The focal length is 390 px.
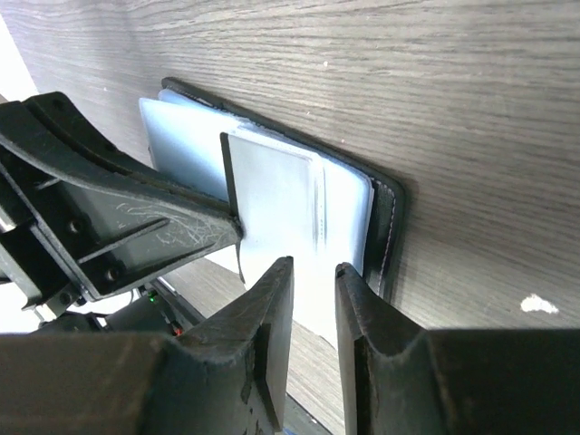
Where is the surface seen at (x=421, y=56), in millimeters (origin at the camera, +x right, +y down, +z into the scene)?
(35, -42, 100)

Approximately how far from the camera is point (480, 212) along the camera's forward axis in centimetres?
10.6

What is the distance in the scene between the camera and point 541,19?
0.076 metres

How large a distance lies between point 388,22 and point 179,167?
0.143 meters

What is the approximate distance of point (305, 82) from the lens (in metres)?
0.138

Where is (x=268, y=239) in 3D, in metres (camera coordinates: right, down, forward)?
(-0.010, 0.011, 0.188)

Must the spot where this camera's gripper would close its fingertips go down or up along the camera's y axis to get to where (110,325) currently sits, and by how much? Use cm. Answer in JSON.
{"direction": "down", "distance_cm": 9.4}

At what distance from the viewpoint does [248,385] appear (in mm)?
58

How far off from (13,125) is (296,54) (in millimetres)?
131

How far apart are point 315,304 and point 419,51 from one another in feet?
0.392

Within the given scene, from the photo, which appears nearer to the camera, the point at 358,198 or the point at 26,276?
the point at 358,198

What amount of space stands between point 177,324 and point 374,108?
0.389 m

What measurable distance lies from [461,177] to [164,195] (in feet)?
0.449

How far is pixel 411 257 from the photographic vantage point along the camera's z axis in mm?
135

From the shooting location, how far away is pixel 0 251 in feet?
0.614

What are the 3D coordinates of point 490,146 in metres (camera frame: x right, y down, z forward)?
(0.051, -0.018, 0.096)

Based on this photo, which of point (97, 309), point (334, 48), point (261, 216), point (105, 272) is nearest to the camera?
point (334, 48)

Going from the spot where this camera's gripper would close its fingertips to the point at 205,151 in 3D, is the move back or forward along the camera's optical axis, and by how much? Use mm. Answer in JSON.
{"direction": "forward", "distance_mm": 45}

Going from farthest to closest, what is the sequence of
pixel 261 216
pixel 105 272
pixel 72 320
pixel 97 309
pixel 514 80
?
1. pixel 97 309
2. pixel 72 320
3. pixel 105 272
4. pixel 261 216
5. pixel 514 80

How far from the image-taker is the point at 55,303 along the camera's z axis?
0.192 metres

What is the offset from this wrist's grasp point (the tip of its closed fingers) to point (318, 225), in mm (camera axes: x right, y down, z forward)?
(3, -17, 6)

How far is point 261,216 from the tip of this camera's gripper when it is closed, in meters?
0.045

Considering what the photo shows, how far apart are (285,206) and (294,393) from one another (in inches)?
7.41

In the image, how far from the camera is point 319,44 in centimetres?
12.5

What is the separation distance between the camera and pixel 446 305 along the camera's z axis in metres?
0.133

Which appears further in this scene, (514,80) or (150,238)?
(150,238)

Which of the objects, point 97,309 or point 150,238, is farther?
point 97,309
